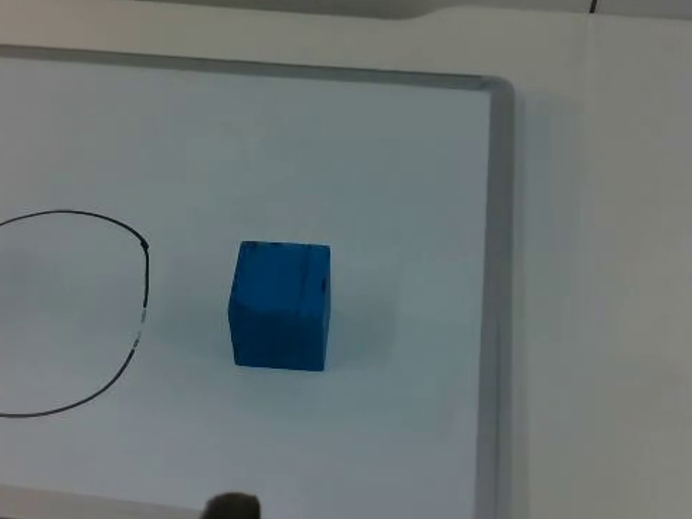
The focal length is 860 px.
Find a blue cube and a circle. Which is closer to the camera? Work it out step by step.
Blue cube: at (282, 305), depth ≈ 42.9 cm
Circle: at (21, 314), depth ≈ 50.0 cm
Depths: 42.9 < 50.0
Closer: blue cube
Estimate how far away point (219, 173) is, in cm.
57.6
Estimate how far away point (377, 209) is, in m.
0.55
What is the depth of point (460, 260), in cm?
51.8
